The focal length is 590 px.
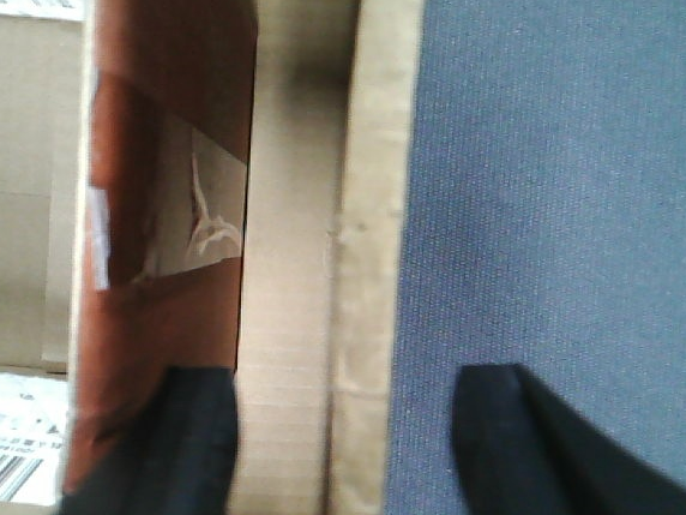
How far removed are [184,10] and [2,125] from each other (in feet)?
0.549

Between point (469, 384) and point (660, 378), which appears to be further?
point (660, 378)

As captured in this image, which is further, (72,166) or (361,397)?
(72,166)

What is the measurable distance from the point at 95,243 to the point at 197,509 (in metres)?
0.045

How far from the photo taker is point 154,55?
0.112 meters

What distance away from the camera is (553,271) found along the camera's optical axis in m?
0.262

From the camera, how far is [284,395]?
25.2 centimetres

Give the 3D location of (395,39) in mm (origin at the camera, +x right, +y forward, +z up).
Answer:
(6, 71, 26)

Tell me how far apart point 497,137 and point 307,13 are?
0.098m

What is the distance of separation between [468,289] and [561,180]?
6.3 centimetres

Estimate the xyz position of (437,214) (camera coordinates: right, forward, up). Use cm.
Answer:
(4.2, 26.3, 1.9)

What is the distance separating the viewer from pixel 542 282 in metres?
0.263

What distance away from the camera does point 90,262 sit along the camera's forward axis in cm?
9.4

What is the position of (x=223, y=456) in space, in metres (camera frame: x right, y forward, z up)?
(-0.018, 0.088, -0.029)

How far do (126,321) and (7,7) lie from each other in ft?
0.639

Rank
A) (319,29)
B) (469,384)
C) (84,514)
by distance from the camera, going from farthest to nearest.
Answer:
(319,29) → (469,384) → (84,514)

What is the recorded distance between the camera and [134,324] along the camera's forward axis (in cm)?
11.1

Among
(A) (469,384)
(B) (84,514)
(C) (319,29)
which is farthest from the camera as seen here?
(C) (319,29)

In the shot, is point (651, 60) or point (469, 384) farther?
point (651, 60)

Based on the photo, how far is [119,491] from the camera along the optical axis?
0.244 feet

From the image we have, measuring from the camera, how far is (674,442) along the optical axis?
263 millimetres

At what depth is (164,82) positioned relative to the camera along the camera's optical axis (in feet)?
0.383

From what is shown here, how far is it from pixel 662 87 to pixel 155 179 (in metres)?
0.234
